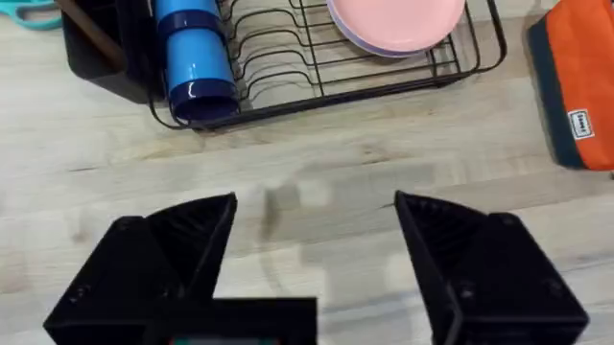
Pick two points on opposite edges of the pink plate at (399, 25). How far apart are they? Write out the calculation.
Physical span ≈ 14.0 cm
Opposite edges: (340, 26), (454, 26)
Span in the image = 454 − 340 = 114 px
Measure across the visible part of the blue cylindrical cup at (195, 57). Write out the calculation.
Physical span ≈ 6.5 cm
Opposite edges: (166, 63), (225, 53)
Span in the image = √((225 − 166)² + (63 − 53)²) = 60 px
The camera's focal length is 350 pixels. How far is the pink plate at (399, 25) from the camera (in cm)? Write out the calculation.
Distance = focal length × physical span / span in the image = 350 × 14.0 / 114 = 43.0 cm
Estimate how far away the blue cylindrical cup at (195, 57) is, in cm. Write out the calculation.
Distance = focal length × physical span / span in the image = 350 × 6.5 / 60 = 37.9 cm
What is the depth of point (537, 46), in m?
0.49
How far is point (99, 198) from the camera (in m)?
0.44
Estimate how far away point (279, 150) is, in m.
0.46
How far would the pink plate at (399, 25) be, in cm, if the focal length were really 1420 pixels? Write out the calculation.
Distance = focal length × physical span / span in the image = 1420 × 14.0 / 114 = 174.4 cm
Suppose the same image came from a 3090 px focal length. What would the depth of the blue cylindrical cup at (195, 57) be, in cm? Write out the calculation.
Distance = focal length × physical span / span in the image = 3090 × 6.5 / 60 = 334.8 cm
